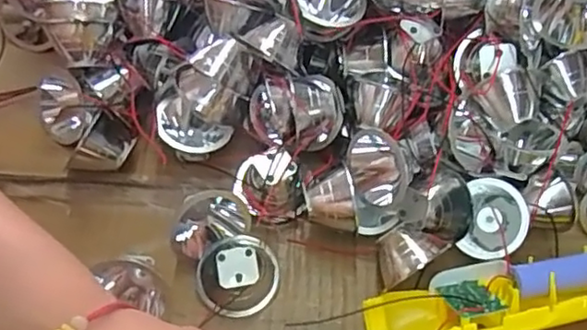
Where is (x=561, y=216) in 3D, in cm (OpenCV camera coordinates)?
(14.9, 2.8, 32.7)

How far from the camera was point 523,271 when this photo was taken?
30.0 centimetres

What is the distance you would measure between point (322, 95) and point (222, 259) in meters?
0.105

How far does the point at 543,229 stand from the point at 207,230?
0.190m

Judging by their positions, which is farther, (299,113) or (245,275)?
(299,113)

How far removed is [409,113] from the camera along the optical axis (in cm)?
33.8

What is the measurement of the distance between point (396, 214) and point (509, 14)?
0.400 ft

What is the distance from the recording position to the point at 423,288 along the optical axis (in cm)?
31.7

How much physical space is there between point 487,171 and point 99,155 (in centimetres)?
21.5

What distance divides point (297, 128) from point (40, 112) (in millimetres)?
153

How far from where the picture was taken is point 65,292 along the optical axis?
0.762ft

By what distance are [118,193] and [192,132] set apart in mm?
54

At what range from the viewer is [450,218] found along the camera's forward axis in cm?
32.7

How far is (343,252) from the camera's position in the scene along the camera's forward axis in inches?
13.67

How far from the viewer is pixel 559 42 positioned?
12.62 inches

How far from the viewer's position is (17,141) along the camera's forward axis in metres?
0.373

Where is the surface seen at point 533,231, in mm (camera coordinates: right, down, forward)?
(139, 39, 343)

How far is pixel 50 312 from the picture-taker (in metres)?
0.224

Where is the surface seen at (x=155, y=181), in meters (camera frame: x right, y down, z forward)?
(-0.078, 0.010, 0.368)
